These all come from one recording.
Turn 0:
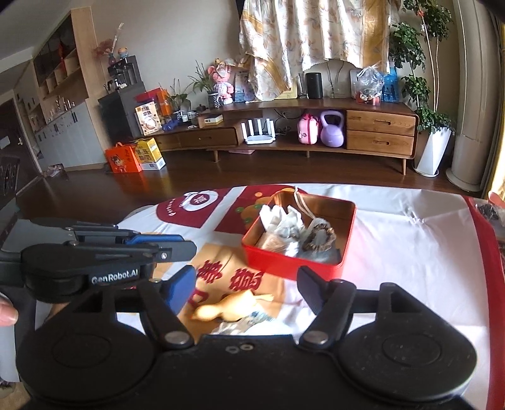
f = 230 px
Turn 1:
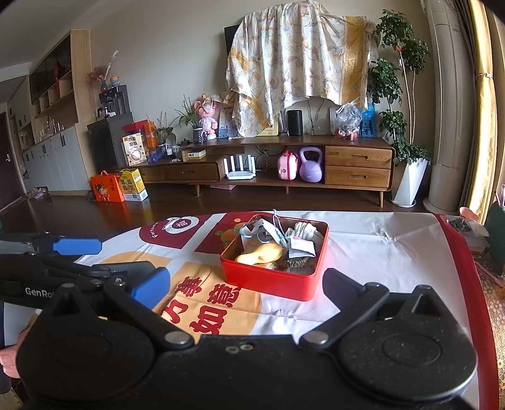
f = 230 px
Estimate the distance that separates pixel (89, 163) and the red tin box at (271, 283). Estimated: 3.01 m.
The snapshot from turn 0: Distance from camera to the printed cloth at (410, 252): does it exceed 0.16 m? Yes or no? yes
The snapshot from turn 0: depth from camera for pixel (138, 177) 2.16 m.
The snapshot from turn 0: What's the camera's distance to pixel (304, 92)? 1.64 m or so.
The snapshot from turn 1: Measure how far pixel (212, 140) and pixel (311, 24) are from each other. About 1.33 m apart.
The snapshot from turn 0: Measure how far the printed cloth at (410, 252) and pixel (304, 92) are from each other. Roughly 1.64 m in a straight line.
